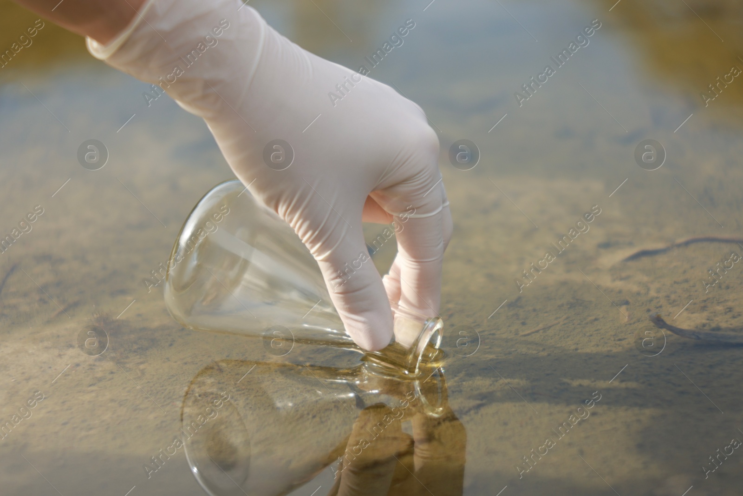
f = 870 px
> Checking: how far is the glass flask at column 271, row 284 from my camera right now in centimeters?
~38.9 centimetres
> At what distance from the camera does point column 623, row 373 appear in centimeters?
~36.4 centimetres
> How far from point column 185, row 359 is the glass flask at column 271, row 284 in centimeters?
~5.4 centimetres
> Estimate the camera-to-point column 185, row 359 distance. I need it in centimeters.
~39.7 centimetres
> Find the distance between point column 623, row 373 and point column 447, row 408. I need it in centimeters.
~7.6 centimetres
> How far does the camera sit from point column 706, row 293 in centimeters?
~40.8 centimetres
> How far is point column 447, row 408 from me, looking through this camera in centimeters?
~35.9 centimetres
